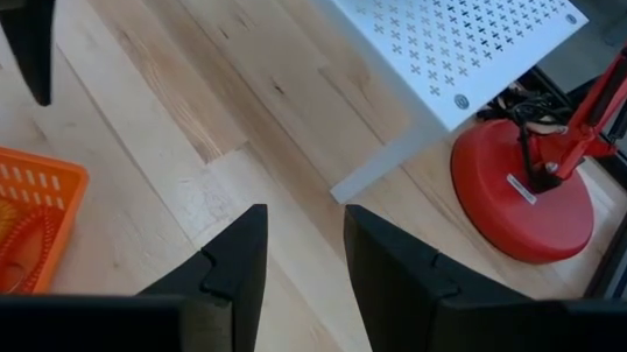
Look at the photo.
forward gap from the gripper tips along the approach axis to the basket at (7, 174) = 11 centimetres
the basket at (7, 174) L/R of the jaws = left
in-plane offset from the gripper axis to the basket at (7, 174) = left 17 centimetres, then down 3 centimetres
